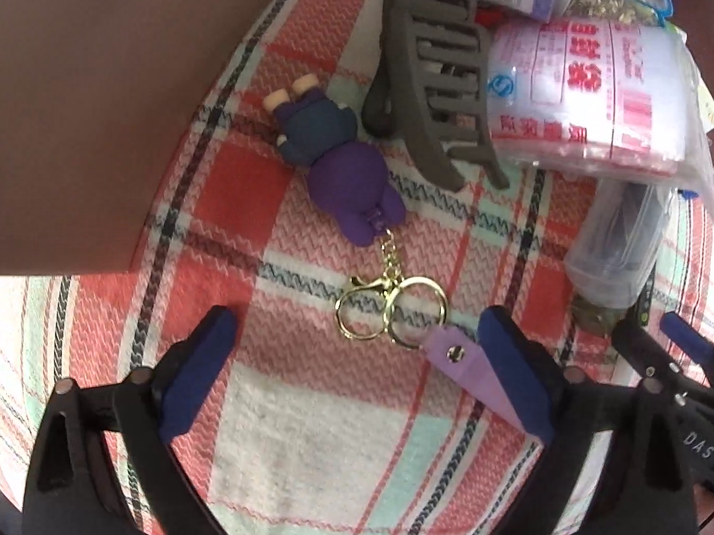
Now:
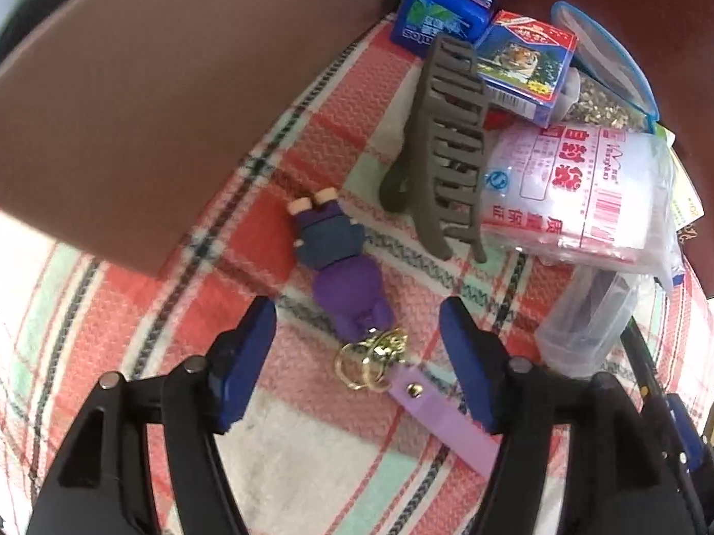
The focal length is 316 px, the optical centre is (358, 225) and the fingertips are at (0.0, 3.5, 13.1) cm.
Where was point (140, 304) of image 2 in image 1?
[119, 306]
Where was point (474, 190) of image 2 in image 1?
[477, 98]
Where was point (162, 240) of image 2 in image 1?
[122, 229]
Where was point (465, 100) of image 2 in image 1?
out of view
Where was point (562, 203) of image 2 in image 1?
[583, 107]
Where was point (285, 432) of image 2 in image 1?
[301, 416]
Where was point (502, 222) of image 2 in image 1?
[513, 134]
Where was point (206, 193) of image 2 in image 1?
[161, 162]
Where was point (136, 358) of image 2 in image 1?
[128, 365]
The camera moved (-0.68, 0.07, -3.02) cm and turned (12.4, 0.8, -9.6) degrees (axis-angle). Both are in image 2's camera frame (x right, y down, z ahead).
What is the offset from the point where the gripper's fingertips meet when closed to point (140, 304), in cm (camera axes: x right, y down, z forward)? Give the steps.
Match in image 1: (119, 306)
Lens distortion: too large to triangulate
Estimated depth ≈ 13.6 cm
Right of the camera ≈ -11.7 cm
Down from the camera ≈ 4.2 cm
From the fingertips = (right, down, depth) − fingertips = (-11.7, 4.2, 13.6) − (0.0, 3.5, 13.1) = (-11.7, 0.7, 0.5) cm
Is that point where the fingertips would close? no
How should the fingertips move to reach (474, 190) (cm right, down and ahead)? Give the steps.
Match in image 1: (477, 98)
Lens distortion: too large to triangulate
Estimated depth ≈ 13.4 cm
Right of the camera ≈ 5.2 cm
Down from the camera ≈ -1.6 cm
From the fingertips = (right, down, depth) − fingertips = (5.2, -1.6, 13.4) − (0.0, 3.5, 13.1) = (5.2, -5.1, 0.3) cm
Is that point where the fingertips would close? no
